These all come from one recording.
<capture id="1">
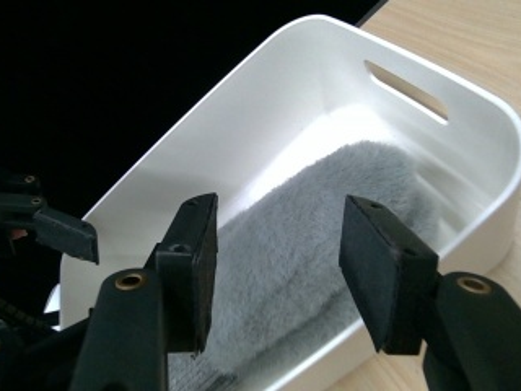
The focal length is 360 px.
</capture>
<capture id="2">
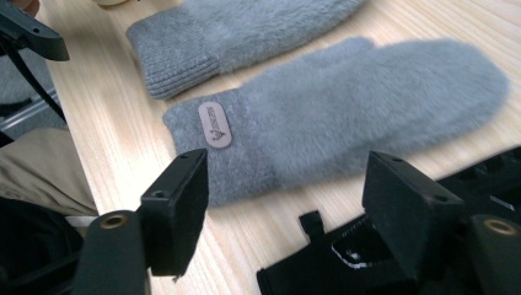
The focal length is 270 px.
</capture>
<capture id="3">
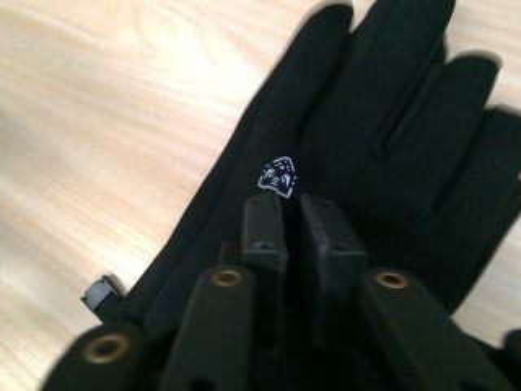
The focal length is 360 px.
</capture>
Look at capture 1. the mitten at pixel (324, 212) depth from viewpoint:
22.0cm
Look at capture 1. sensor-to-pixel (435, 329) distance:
6.5cm
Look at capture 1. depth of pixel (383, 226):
8.1cm
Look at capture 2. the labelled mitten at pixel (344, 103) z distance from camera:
17.4cm
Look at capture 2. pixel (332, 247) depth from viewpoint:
15.7cm
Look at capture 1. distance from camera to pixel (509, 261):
20.4cm
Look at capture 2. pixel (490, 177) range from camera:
16.0cm
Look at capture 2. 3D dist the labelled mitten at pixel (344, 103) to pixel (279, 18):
10.2cm
